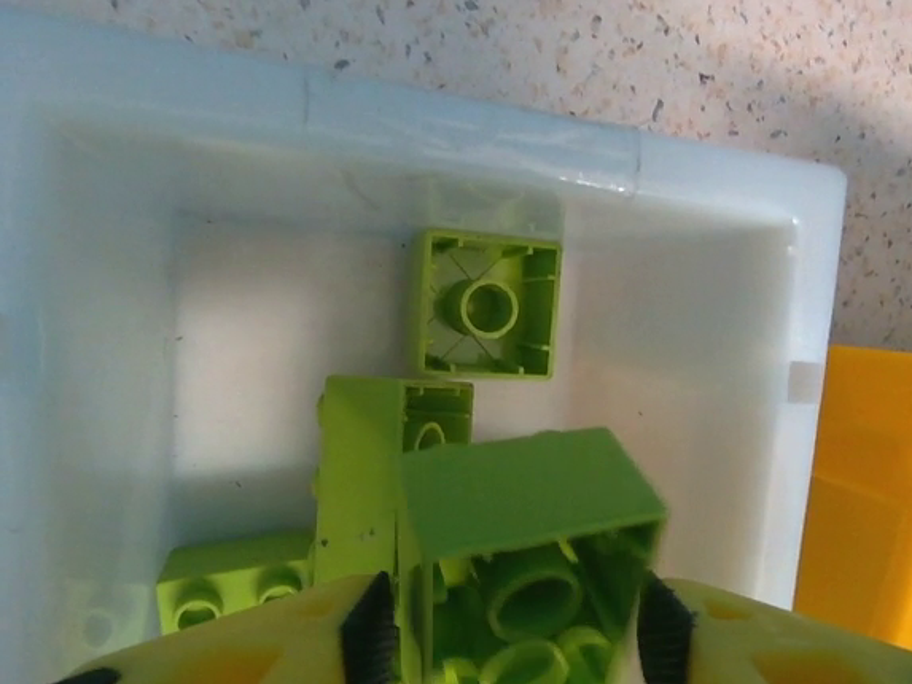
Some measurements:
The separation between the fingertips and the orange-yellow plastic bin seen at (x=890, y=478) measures 83 mm.
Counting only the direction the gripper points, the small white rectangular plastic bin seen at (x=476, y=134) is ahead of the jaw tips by 19 mm.
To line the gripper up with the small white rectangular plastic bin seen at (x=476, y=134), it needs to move 6 mm to the left.
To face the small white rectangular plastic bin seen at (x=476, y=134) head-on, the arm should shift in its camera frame up.
